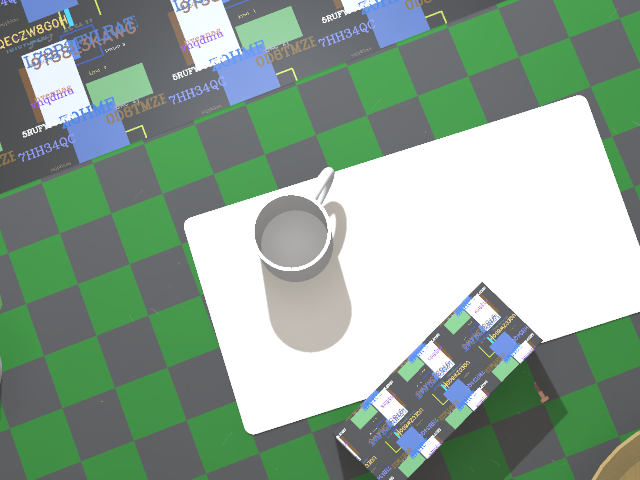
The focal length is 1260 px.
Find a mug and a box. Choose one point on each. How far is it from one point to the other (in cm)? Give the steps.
Mug: at (295, 232), depth ≈ 117.3 cm
Box: at (438, 386), depth ≈ 108.4 cm
Gap across the image ≈ 18.2 cm
Depth gap = 117.3 - 108.4 = 8.9 cm
Distance = sqrt(gap across the image^2 + depth gap^2) = sqrt(18.2^2 + 8.9^2) = 20.3 cm
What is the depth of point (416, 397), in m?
1.083
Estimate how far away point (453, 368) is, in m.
1.086
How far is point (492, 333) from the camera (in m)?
1.089
